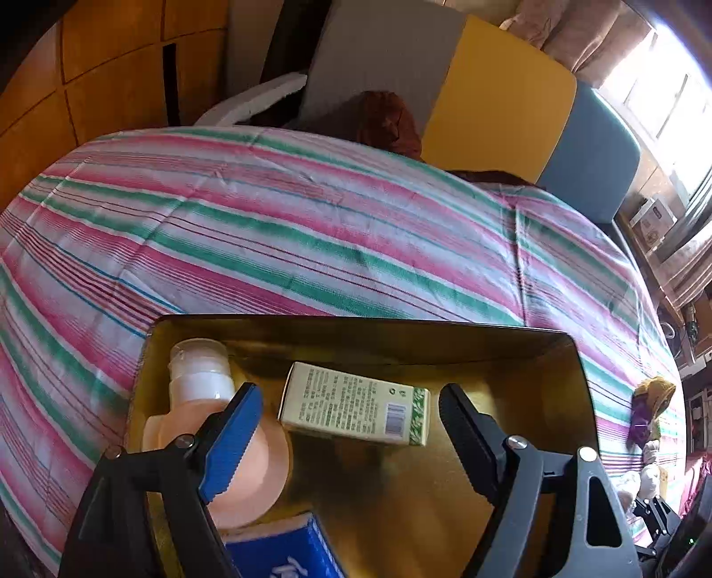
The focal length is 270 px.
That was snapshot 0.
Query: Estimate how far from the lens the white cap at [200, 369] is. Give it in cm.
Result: 11.6
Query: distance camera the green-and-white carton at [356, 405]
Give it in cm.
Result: 12.3
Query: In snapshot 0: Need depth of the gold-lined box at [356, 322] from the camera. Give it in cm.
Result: 13.5
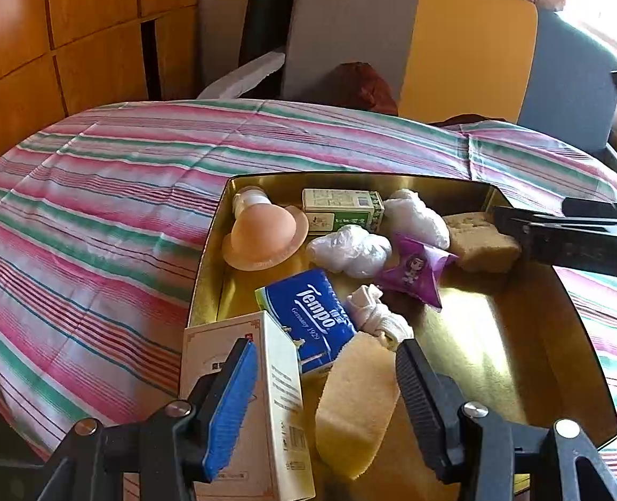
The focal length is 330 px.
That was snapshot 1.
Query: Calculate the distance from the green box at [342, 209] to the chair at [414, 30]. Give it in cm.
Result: 82.4
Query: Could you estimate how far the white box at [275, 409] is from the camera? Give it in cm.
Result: 13.6
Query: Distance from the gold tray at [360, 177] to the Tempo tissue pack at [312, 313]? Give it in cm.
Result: 15.0
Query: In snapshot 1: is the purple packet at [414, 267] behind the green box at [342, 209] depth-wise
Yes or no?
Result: No.
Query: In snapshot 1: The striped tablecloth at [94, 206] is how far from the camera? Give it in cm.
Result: 34.1
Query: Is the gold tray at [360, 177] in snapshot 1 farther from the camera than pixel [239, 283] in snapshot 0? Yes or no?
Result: Yes.
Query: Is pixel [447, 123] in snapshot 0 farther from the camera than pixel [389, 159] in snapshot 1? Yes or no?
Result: Yes.
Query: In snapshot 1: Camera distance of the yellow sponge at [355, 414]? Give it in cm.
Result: 13.5
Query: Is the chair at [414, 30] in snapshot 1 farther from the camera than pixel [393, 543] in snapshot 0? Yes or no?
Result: Yes.
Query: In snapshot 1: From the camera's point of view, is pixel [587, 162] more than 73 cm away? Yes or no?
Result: No.
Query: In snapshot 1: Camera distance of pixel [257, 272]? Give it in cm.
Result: 26.6
